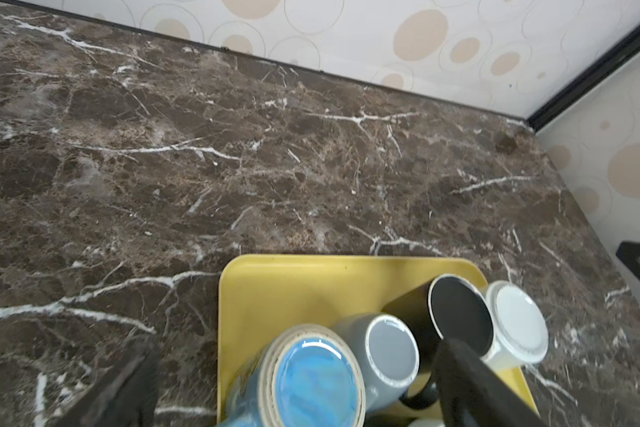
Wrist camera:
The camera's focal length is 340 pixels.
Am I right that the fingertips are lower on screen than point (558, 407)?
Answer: no
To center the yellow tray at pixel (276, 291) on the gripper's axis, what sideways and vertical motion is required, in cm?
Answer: 2.0 cm left; 19.9 cm down
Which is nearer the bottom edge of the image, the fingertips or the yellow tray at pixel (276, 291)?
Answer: the fingertips
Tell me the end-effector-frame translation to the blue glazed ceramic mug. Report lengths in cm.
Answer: 0.1 cm right; 14.7 cm down; 8.2 cm forward
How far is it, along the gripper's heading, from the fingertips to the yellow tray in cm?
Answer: ~22.6 cm
